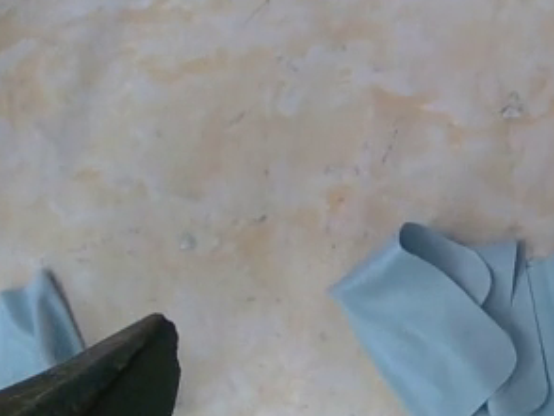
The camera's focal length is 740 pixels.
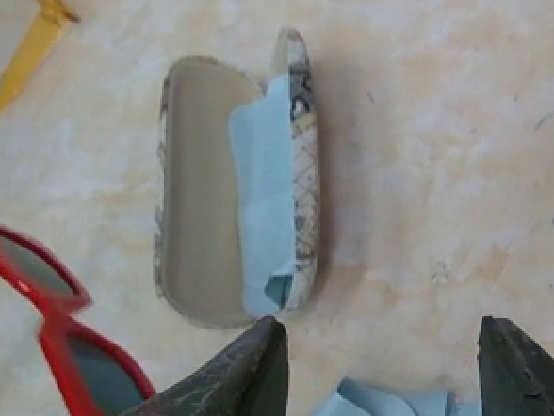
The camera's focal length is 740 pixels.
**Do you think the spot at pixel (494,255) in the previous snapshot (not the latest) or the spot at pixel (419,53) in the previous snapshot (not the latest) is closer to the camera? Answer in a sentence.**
Of the spot at pixel (494,255) in the previous snapshot (not the latest) and the spot at pixel (419,53) in the previous snapshot (not the latest), the lower depth value goes to the spot at pixel (494,255) in the previous snapshot (not the latest).

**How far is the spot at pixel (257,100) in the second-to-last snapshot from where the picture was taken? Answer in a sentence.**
As far as I can tell, the spot at pixel (257,100) in the second-to-last snapshot is 0.370 metres from the camera.

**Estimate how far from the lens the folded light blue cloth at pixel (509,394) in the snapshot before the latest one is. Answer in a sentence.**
The photo places the folded light blue cloth at pixel (509,394) in the snapshot before the latest one at a depth of 0.270 metres.

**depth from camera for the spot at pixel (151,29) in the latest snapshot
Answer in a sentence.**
The scene depth at the spot at pixel (151,29) in the latest snapshot is 0.528 metres.

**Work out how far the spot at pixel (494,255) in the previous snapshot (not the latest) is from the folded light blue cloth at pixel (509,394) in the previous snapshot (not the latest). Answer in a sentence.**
The distance separating the spot at pixel (494,255) in the previous snapshot (not the latest) and the folded light blue cloth at pixel (509,394) in the previous snapshot (not the latest) is roughly 0.055 metres.

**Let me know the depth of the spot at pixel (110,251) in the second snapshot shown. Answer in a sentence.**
The spot at pixel (110,251) in the second snapshot shown is at a depth of 0.463 metres.

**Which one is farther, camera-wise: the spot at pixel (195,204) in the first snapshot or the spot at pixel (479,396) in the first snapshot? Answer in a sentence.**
Seen from the camera, of the spot at pixel (195,204) in the first snapshot and the spot at pixel (479,396) in the first snapshot the further one is the spot at pixel (195,204) in the first snapshot.

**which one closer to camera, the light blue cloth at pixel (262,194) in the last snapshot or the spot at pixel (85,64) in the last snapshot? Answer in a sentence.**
Of the light blue cloth at pixel (262,194) in the last snapshot and the spot at pixel (85,64) in the last snapshot, the one in front from the camera's view is the light blue cloth at pixel (262,194) in the last snapshot.

